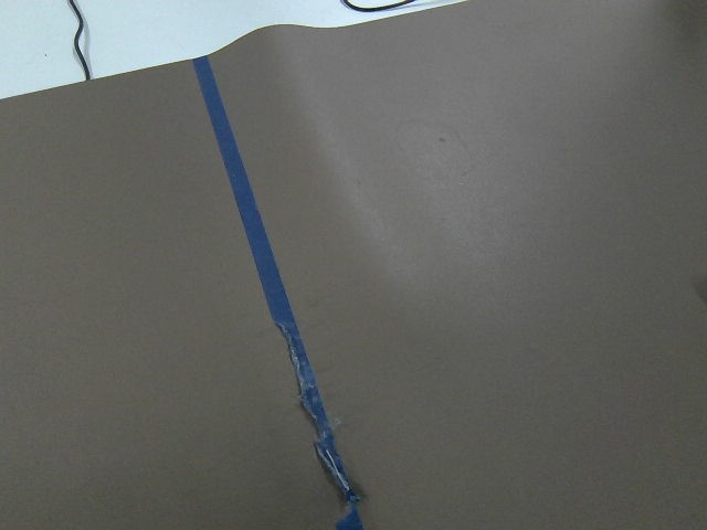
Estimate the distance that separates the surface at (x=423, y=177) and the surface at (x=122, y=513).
8.6 inches.
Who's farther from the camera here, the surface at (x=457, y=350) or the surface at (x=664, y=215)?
The surface at (x=664, y=215).
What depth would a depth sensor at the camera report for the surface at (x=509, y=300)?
10.0 inches.
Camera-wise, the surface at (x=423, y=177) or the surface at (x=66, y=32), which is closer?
The surface at (x=423, y=177).
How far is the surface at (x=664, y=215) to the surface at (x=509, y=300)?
4.2 inches.
